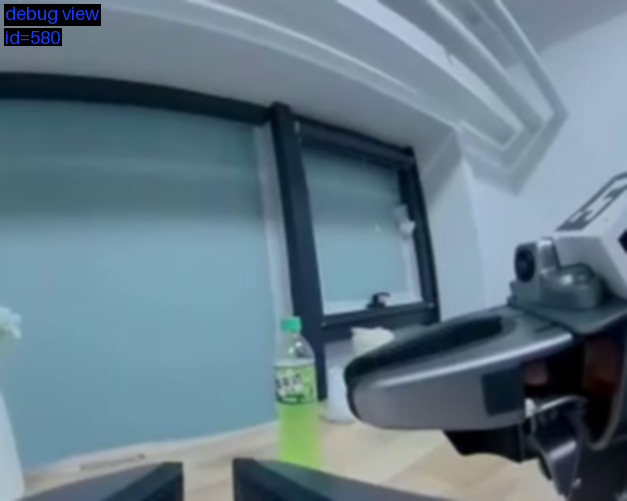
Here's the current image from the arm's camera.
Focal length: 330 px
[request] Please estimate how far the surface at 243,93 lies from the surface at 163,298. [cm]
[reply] 81.6
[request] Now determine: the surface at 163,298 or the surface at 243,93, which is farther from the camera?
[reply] surface at 243,93
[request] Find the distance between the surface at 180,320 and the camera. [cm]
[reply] 94.2
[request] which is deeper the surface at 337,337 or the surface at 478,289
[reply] surface at 478,289
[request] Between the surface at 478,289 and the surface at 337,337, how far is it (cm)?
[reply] 80.8
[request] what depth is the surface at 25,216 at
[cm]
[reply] 67.8
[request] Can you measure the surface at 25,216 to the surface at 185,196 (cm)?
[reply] 52.2
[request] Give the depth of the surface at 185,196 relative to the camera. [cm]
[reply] 104.4
